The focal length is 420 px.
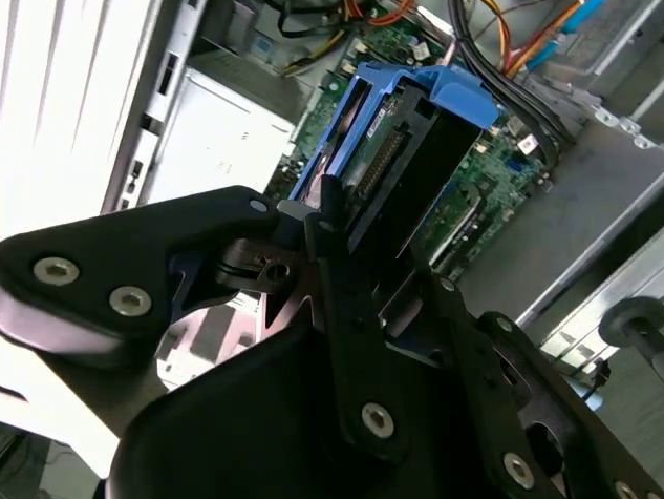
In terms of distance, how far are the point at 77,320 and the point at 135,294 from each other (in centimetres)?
1.0

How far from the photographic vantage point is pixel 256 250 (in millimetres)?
106

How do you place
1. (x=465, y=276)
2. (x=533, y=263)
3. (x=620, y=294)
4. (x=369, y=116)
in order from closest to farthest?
(x=369, y=116), (x=533, y=263), (x=465, y=276), (x=620, y=294)

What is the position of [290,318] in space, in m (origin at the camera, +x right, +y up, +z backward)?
(-0.010, -0.017, -0.101)

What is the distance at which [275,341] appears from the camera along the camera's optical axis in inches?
3.19

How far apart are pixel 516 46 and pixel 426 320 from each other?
375 millimetres

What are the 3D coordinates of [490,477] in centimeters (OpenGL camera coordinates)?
(2.5, -3.6, -6.6)

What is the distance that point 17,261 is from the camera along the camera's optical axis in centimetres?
6.6

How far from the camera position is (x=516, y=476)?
0.068 m

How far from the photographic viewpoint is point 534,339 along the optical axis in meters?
0.343

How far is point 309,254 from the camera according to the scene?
10.2cm

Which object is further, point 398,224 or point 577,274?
point 577,274

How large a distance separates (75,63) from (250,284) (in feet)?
1.435

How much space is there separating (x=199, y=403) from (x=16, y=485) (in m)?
2.835

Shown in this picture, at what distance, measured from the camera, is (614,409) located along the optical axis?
1822 mm

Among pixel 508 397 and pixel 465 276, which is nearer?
pixel 508 397

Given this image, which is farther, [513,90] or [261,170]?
[513,90]

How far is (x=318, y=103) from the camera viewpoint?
41.0 cm

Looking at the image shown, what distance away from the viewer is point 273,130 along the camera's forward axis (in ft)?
0.930

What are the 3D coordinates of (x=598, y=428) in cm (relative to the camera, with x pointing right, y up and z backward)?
(6.0, -4.0, -9.2)

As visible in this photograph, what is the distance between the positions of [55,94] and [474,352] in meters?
0.505

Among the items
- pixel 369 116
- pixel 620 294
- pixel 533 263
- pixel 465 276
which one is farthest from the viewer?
pixel 620 294

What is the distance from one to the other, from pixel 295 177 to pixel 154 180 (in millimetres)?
171
